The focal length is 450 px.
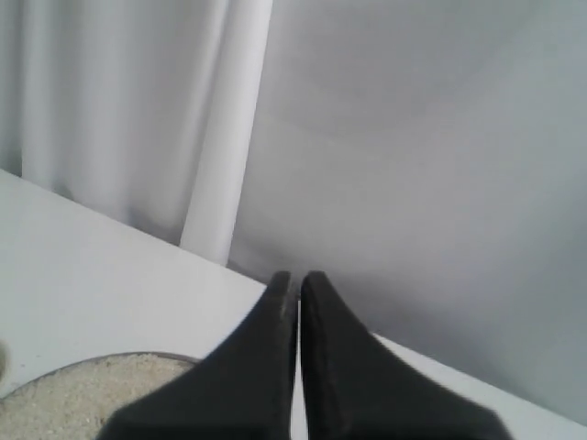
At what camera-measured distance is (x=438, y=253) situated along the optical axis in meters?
0.58

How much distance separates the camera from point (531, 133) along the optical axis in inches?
19.51

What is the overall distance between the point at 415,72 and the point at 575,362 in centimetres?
38.3

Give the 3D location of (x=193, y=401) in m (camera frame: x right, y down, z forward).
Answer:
(-0.013, 0.026, 0.060)

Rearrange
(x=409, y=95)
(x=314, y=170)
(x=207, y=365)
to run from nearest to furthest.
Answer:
1. (x=207, y=365)
2. (x=409, y=95)
3. (x=314, y=170)

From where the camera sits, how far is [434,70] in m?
0.52

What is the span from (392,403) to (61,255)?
25.10 inches

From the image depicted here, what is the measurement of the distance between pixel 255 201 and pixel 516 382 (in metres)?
0.42

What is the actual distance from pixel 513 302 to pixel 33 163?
0.79 meters

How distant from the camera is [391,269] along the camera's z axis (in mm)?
614

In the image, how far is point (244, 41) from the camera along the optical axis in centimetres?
58.7

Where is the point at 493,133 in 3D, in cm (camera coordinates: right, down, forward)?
(22.6, -7.8, 51.2)

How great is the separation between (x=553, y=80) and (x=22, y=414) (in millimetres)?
556

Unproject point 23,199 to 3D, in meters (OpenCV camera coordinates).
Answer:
(-0.441, -0.005, 0.748)

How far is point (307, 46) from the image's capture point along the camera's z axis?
1.909 feet

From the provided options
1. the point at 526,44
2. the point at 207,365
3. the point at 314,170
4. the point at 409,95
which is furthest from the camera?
the point at 314,170

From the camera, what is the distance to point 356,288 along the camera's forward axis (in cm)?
64.7

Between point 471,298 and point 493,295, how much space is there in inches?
1.04

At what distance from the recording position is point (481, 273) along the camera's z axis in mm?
559

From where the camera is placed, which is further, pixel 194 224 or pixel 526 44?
pixel 194 224

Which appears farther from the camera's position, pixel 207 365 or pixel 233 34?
pixel 233 34

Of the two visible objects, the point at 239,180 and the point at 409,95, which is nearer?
the point at 409,95

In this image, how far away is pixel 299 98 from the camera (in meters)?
0.61
